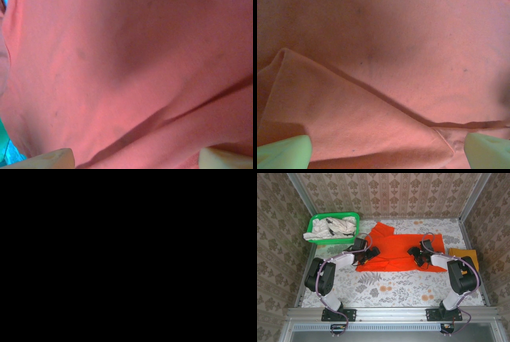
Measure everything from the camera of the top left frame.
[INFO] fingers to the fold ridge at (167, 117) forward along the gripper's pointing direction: 1.9 cm
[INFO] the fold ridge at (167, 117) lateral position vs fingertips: Right 2.0 cm
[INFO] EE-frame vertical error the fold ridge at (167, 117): Up 1.2 cm
